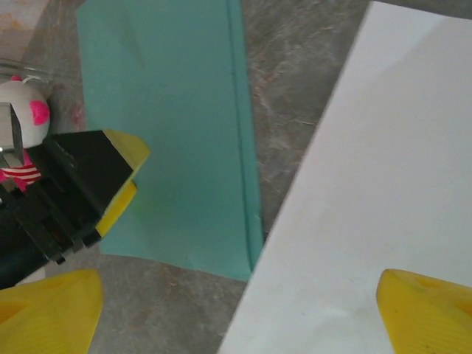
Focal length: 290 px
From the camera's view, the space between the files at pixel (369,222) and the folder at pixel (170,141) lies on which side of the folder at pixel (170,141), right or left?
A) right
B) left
A

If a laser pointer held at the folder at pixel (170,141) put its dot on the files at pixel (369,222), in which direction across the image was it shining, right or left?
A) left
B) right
B

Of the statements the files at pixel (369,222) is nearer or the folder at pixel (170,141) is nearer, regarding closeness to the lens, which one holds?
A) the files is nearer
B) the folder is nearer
A

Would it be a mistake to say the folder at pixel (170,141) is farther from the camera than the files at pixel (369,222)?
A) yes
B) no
B

